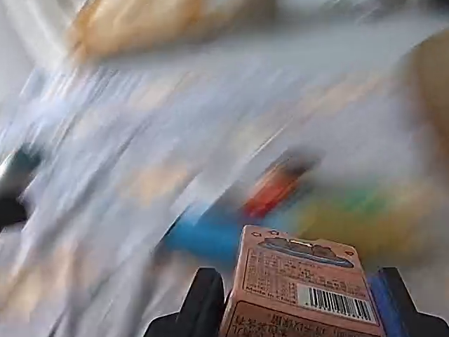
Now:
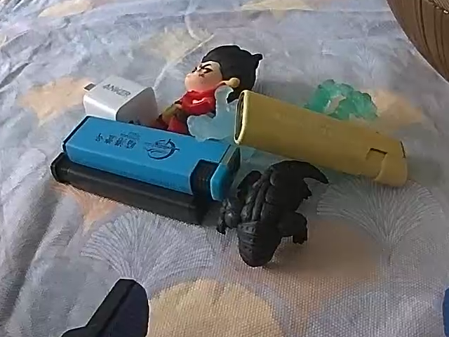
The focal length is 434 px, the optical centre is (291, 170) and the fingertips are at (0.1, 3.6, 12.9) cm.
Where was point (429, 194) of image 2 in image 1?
[440, 265]
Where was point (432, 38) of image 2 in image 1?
[443, 147]
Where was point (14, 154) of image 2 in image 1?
[122, 231]
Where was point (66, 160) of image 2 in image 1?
[173, 239]
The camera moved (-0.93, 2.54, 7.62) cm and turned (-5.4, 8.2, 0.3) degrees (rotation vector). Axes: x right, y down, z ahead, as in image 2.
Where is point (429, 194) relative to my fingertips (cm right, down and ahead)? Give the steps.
In image 1: (440, 265)
Lens distortion: too large to triangulate
Depth ≈ 19.0 cm
Right of the camera ≈ 6.3 cm
Down from the camera ≈ 1.1 cm
From the fingertips = (right, down, depth) − fingertips = (6.3, 1.1, 19.0) − (0.1, 3.6, 12.9) = (6.2, -2.5, 6.1) cm
Is that point where the fingertips would close? no
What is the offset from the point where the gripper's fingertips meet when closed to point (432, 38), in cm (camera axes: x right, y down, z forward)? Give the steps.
In image 1: (443, 147)
Lens distortion: too large to triangulate
Depth ≈ 19.0 cm
Right of the camera ≈ 6.6 cm
Down from the camera ≈ -6.2 cm
From the fingertips = (right, down, depth) − fingertips = (6.6, -6.2, 19.0) − (0.1, 3.6, 12.9) = (6.5, -9.8, 6.1) cm
Is that point where the fingertips would close? no
